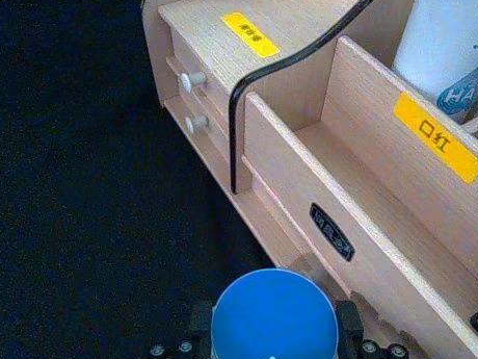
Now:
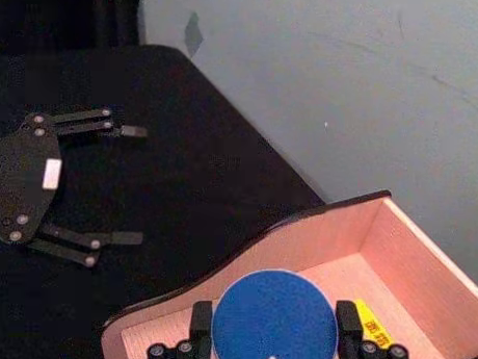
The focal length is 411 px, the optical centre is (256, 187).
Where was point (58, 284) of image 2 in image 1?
[91, 43]
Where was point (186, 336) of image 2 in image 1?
[213, 6]
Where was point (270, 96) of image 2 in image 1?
out of view
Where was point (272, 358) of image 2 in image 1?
moved
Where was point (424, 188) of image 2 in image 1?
out of view
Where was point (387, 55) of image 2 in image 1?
out of view
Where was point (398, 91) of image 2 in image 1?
out of view
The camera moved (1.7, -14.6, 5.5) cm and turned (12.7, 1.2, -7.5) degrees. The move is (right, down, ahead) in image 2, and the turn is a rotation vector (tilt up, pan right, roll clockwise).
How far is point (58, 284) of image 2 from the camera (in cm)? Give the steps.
Same point in image 1: (91, 43)
Lens distortion: small
With the camera's turn undone = (91, 43) rotated by (-12.7, -1.2, 7.5) degrees = (104, 119)
Parallax in y = 119 - 284 = -165 px
Pixels from centre = 119 - 187 = -68 px
Depth = (focal length * move down - pixels from centre * move ahead) / parallax = (411 * (-14.6) - (-68) * 5.5) / (-165) = (-6000.6 - (-374)) / (-165) = -5626.6 / (-165) = 34.1 cm
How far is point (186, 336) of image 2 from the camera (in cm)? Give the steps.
Same point in image 1: (213, 6)
Lens distortion: small
With the camera's turn undone = (213, 6) rotated by (-12.7, -1.2, 7.5) degrees = (224, 102)
Parallax in y = 102 - 336 = -234 px
Pixels from centre = 102 - 187 = -85 px
Depth = (focal length * move down - pixels from centre * move ahead) / parallax = (411 * (-14.6) - (-85) * 5.5) / (-234) = (-6000.6 - (-467.5)) / (-234) = -5533.1 / (-234) = 23.6 cm
